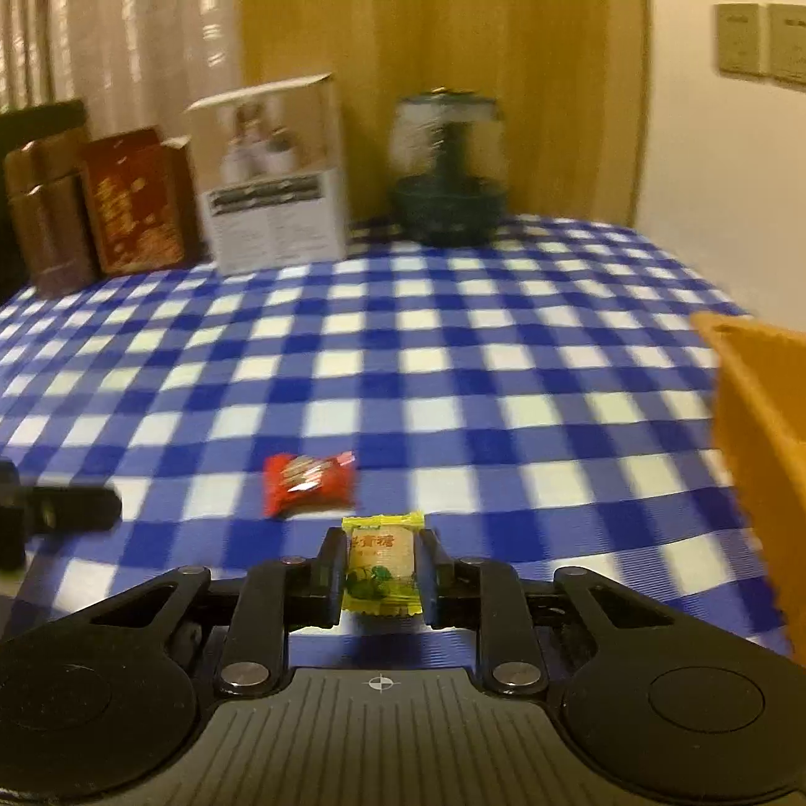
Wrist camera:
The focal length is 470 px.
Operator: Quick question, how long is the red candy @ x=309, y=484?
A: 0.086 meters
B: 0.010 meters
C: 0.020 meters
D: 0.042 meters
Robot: D
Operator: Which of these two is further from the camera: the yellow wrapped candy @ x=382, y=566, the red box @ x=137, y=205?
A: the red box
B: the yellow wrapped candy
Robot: A
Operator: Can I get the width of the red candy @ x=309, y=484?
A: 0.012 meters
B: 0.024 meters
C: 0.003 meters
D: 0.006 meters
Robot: B
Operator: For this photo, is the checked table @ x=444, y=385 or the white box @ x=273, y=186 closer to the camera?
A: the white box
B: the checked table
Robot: B
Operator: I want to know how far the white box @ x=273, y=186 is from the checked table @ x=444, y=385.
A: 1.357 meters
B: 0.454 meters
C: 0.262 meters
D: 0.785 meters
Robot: C
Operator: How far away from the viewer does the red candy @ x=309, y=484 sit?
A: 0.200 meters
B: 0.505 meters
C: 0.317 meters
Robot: A
